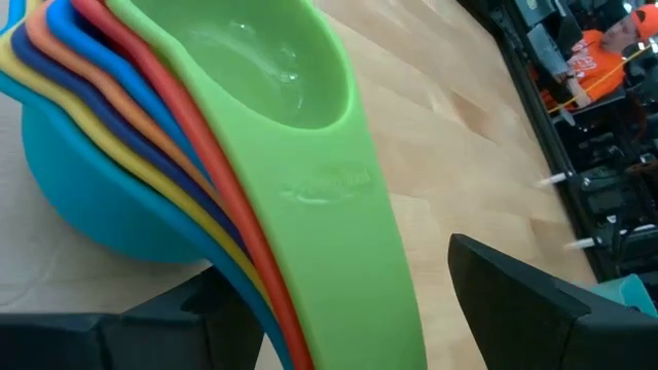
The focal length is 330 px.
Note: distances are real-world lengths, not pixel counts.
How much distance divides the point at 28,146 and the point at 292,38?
0.269ft

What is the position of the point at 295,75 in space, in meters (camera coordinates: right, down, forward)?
(-0.010, -0.032, 0.095)

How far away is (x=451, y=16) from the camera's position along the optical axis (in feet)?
1.628

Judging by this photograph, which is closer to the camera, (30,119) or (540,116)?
(30,119)

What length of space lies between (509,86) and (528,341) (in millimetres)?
621

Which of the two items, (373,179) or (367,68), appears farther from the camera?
(367,68)

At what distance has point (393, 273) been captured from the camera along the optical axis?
3.01 inches

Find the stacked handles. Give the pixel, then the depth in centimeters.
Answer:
(339, 236), 6.9 centimeters

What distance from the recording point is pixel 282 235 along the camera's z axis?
0.201ft

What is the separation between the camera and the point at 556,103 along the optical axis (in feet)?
7.067

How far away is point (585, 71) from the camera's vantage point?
2212mm

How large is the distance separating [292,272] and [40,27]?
0.068 m

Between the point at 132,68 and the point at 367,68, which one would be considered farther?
the point at 367,68

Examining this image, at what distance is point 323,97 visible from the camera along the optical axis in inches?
3.52

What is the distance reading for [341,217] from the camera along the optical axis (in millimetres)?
71

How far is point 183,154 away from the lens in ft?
0.214

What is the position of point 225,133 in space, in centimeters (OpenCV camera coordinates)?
(-1.9, -1.0, 6.0)
